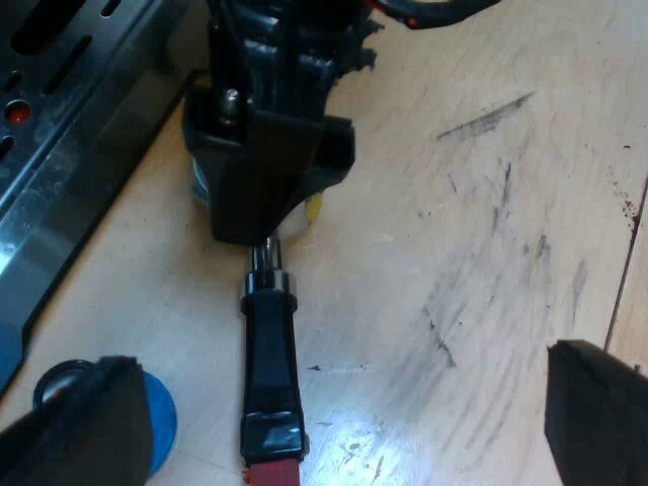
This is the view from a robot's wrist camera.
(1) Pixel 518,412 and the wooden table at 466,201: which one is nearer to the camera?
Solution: pixel 518,412
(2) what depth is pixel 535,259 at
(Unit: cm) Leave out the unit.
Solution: 31.6
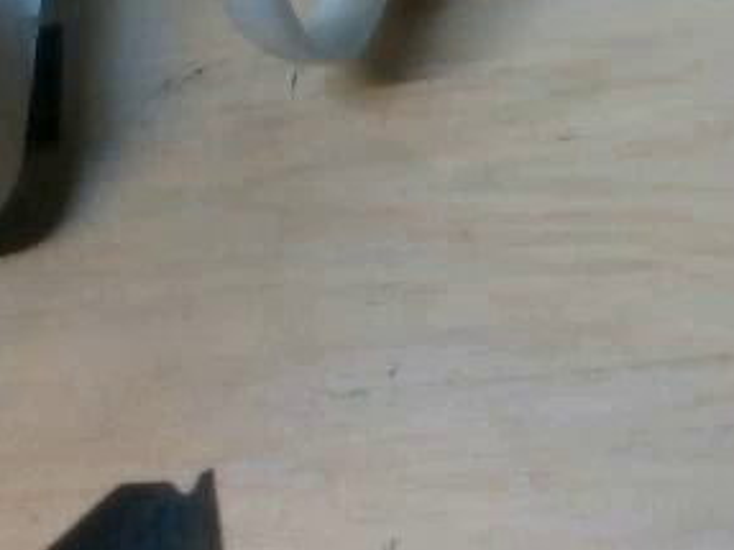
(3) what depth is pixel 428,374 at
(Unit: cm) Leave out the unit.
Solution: 31.6
